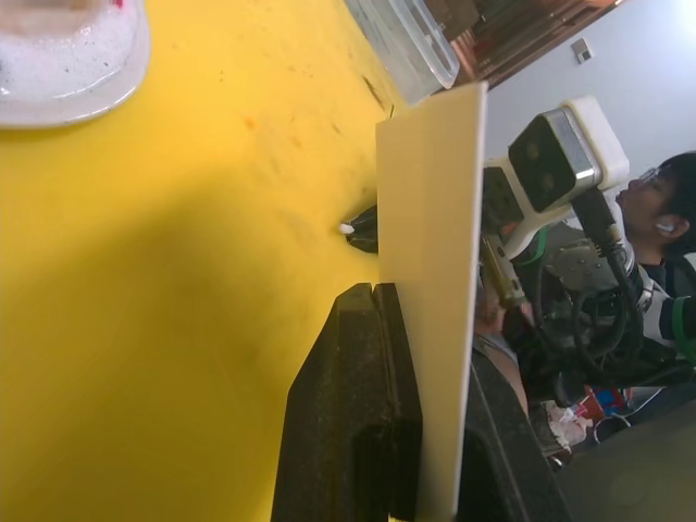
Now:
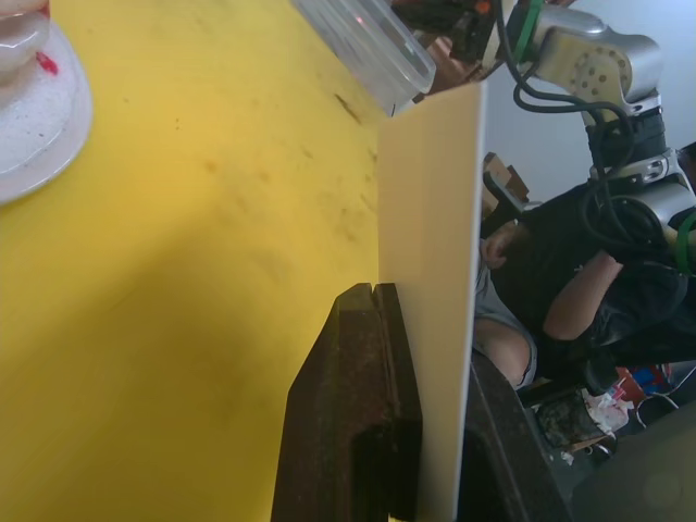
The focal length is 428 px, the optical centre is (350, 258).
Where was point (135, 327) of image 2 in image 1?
[176, 264]
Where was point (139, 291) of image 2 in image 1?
[181, 231]
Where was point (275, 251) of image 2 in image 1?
[301, 216]
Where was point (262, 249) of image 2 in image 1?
[290, 212]
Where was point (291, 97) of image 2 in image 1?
[324, 71]
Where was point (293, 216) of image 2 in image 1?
[318, 186]
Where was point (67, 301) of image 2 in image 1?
[117, 228]
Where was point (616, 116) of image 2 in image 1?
moved
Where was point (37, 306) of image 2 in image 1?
[91, 227]
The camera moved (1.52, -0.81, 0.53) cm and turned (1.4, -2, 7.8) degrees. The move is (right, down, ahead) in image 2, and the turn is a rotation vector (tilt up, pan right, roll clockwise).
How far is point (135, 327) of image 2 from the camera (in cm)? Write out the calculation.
Match in image 1: (176, 264)
Lens distortion: small
Corrected for the turn = (176, 264) rotated by (-1.4, 2, -7.8) degrees = (196, 297)
Parallax in x = 196 - 135 = 61 px
Pixels from centre = 196 - 350 = -154 px
Depth = (focal length · move right - pixels from centre · move ahead) / parallax = (428 · 1.52 - (-154) · 0.53) / 61 = (650.56 - (-81.62)) / 61 = 732.18 / 61 = 12.0 cm
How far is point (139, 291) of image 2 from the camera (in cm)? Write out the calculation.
Match in image 1: (181, 231)
Lens distortion: small
Corrected for the turn = (181, 231) rotated by (-1.4, 2, -7.8) degrees = (197, 264)
Parallax in x = 197 - 139 = 58 px
Pixels from centre = 197 - 350 = -153 px
Depth = (focal length · move right - pixels from centre · move ahead) / parallax = (428 · 1.52 - (-153) · 0.53) / 58 = (650.56 - (-81.09)) / 58 = 731.65 / 58 = 12.6 cm
